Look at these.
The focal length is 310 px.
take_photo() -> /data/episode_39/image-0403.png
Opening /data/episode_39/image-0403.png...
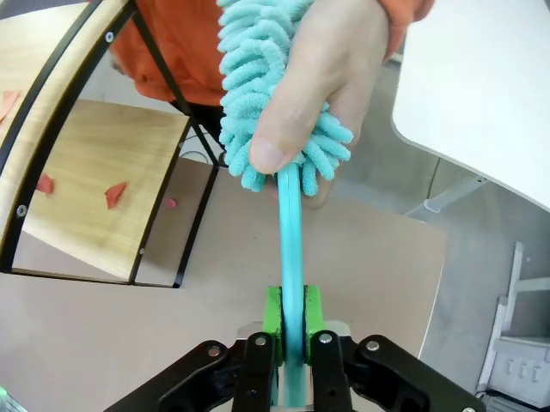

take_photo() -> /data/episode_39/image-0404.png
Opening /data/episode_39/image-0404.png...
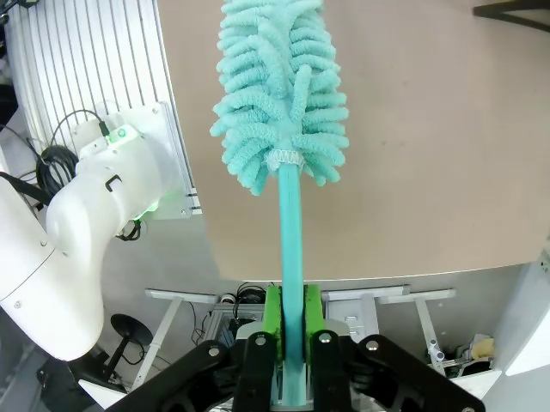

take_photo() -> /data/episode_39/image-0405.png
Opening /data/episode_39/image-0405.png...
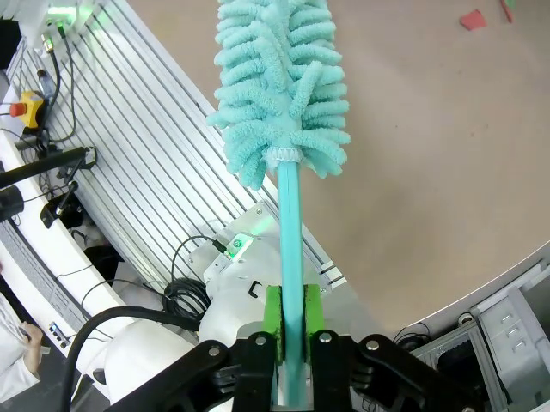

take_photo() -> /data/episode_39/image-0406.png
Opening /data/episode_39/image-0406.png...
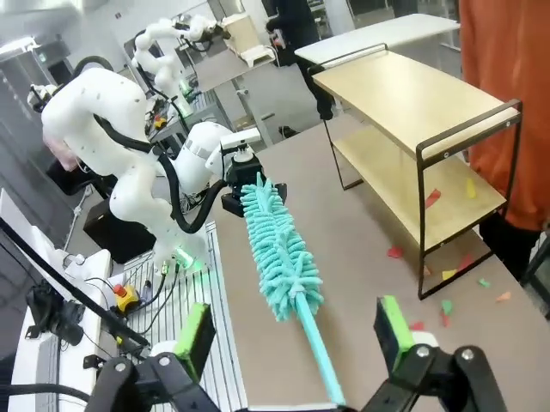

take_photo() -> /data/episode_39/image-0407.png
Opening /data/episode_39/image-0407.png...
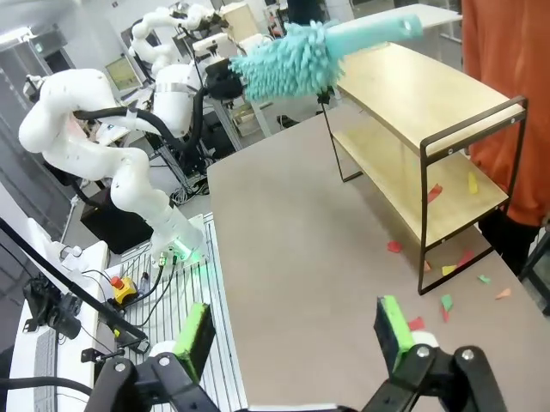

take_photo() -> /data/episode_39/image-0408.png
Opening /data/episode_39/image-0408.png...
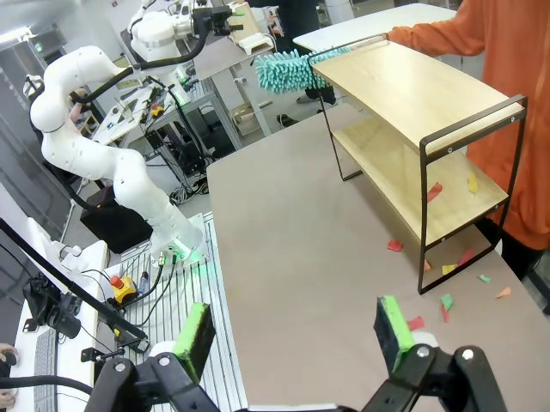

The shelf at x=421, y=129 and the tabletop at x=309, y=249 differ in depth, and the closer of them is the shelf.
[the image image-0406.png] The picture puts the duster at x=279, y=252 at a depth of 38.7 centimetres.
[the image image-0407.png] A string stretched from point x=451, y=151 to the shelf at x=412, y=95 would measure 14.0 centimetres.
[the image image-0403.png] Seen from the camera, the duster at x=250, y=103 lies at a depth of 13.9 centimetres.
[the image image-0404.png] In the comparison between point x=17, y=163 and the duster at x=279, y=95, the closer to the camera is the duster at x=279, y=95.
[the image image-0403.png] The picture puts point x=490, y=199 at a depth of 131.5 centimetres.
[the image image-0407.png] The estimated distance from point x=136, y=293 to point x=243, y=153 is 65.2 centimetres.
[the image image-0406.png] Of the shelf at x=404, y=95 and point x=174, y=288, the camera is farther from point x=174, y=288.
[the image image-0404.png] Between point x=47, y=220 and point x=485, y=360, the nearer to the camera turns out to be point x=47, y=220.
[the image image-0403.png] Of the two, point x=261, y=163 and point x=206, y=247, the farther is point x=206, y=247.
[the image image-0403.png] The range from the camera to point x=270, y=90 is 13.6 centimetres.
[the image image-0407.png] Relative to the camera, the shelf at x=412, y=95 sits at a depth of 42.1 centimetres.
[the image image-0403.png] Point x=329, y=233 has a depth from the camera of 46.7 centimetres.
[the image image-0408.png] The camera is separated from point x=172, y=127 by 264.8 centimetres.
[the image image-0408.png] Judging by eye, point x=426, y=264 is 58.7 centimetres from the camera.
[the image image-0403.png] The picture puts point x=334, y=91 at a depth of 14.1 centimetres.
